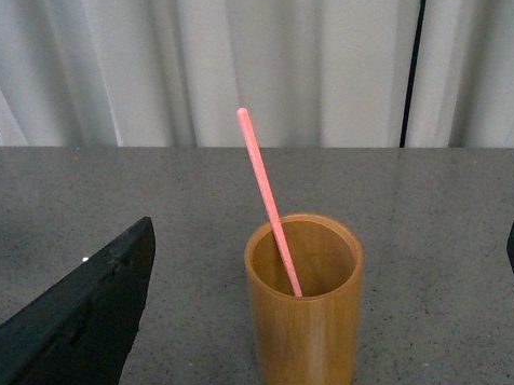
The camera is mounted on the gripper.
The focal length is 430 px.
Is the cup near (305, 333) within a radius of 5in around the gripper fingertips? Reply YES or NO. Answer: NO
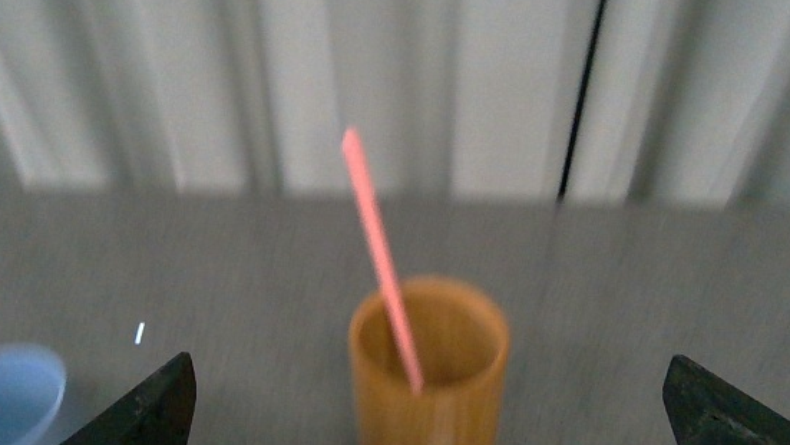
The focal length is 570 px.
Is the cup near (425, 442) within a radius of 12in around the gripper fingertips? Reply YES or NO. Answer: YES
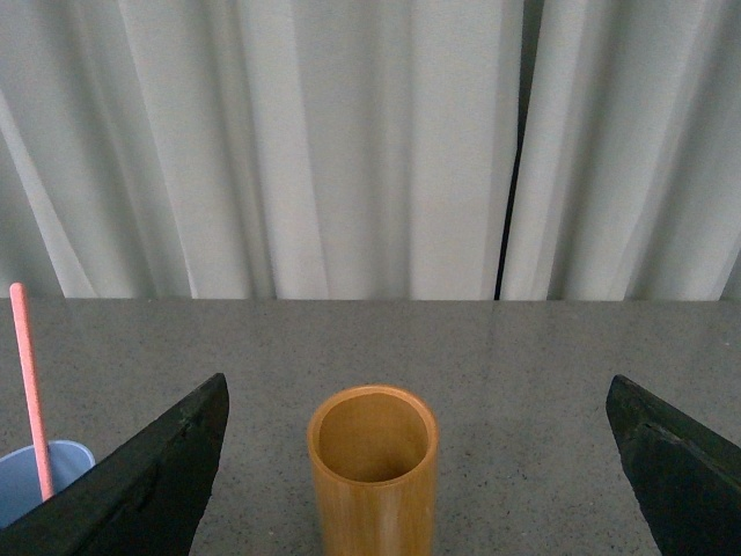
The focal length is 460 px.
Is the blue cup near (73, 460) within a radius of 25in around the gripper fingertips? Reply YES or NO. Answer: YES
